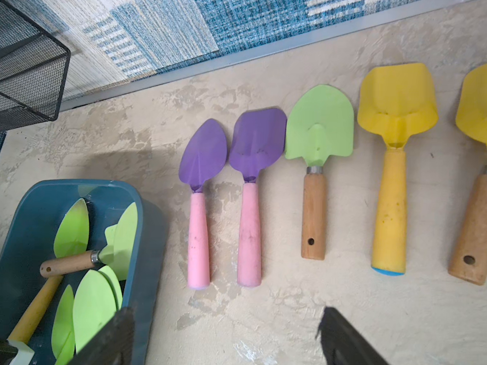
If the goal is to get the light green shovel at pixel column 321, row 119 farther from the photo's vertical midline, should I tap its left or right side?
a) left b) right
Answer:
a)
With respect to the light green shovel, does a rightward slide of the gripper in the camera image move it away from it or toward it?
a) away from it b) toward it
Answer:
b)
